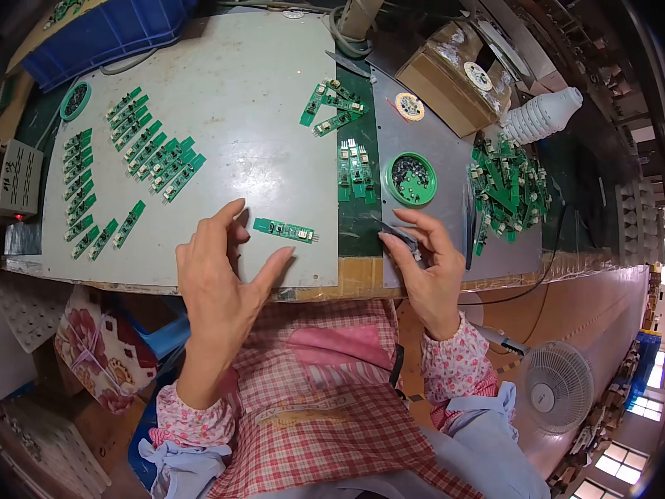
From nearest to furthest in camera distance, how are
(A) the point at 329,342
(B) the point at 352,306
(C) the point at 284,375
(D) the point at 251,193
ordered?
(D) the point at 251,193
(C) the point at 284,375
(A) the point at 329,342
(B) the point at 352,306

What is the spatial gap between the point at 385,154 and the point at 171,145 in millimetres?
259

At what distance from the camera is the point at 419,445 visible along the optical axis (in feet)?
0.635

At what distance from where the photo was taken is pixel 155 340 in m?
0.527

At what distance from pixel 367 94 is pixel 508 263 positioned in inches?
13.26

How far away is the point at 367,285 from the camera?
0.289m

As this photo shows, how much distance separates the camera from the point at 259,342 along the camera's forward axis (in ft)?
1.340

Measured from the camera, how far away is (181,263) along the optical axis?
0.213 meters

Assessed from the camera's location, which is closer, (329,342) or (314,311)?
(329,342)

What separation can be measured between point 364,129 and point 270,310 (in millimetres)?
331

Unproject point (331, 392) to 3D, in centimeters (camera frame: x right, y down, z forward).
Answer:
(-0.1, 19.5, 31.1)

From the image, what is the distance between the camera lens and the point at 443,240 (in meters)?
0.232

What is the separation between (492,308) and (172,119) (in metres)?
1.854

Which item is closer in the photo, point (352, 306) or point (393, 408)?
point (393, 408)

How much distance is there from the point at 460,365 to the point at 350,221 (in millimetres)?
222

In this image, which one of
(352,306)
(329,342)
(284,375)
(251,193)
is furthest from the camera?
(352,306)

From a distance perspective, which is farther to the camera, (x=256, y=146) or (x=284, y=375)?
(x=284, y=375)

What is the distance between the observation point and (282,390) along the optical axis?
337 mm

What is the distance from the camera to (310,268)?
10.70 inches

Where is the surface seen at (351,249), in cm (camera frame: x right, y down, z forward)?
(2.1, 0.0, 28.7)

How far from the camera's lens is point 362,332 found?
45.8 cm

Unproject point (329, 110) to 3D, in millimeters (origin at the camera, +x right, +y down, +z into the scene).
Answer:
(-3, -165, 273)

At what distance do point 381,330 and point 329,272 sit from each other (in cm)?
25.2
